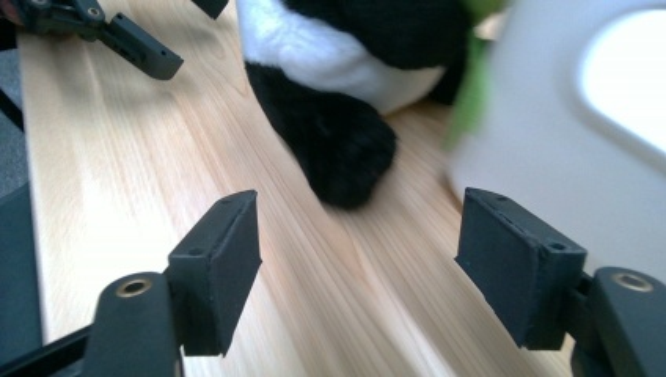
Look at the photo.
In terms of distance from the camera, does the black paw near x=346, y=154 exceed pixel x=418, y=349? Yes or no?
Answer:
yes
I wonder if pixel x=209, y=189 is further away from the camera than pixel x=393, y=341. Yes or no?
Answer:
yes
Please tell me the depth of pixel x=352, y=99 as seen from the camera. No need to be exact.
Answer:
It's about 163 mm away.
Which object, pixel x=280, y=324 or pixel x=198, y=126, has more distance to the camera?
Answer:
Pixel x=198, y=126 lies farther out.
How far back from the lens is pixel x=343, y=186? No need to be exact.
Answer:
Depth: 165 mm.
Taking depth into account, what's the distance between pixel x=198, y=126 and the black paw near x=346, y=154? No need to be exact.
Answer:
Roughly 105 mm.
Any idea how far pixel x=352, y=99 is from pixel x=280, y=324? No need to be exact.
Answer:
Approximately 106 mm.
